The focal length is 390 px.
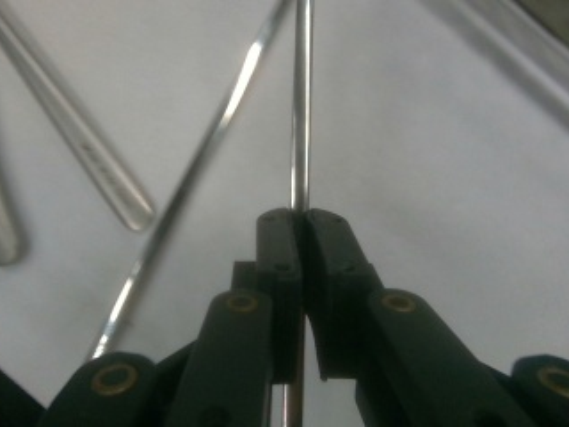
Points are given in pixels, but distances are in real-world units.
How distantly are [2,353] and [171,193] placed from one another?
9.0cm

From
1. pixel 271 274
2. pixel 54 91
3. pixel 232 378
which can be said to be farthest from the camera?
pixel 54 91

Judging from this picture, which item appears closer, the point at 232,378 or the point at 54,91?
the point at 232,378

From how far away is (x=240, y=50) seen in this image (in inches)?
5.87

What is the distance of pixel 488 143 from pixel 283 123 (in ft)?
0.267

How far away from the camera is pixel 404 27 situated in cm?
15.4

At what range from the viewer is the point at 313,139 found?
0.152m

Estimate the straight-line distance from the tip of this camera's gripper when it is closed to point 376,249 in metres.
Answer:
0.054

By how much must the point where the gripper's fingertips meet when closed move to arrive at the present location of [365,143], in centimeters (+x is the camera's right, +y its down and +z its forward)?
(2.9, -3.4, 4.1)

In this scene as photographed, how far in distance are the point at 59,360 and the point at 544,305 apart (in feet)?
0.634

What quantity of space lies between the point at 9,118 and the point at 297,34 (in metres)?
0.116

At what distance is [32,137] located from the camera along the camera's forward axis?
5.63 inches

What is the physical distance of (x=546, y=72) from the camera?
0.158 metres

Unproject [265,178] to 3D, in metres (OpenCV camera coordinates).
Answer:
(-0.007, -0.013, 0.151)

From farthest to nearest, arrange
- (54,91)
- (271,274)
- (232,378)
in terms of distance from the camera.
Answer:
1. (54,91)
2. (271,274)
3. (232,378)

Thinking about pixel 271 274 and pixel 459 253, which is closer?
pixel 271 274

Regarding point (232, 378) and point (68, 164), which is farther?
point (68, 164)

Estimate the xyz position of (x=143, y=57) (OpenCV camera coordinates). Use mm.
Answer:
(-55, -60, 146)

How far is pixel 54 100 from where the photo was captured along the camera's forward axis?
142mm

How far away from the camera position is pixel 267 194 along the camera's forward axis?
0.151m

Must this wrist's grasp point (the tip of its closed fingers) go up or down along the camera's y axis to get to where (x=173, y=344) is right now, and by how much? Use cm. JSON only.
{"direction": "down", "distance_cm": 4.4}

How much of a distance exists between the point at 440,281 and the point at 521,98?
0.080 m

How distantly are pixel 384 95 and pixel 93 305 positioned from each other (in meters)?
0.140

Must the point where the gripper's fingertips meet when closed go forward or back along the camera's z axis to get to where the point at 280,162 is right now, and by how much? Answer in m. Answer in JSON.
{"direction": "forward", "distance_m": 0.038}

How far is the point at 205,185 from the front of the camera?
0.149 m

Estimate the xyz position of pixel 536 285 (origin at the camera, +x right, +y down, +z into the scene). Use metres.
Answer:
(0.100, 0.029, 0.159)

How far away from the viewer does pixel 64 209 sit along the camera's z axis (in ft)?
0.473
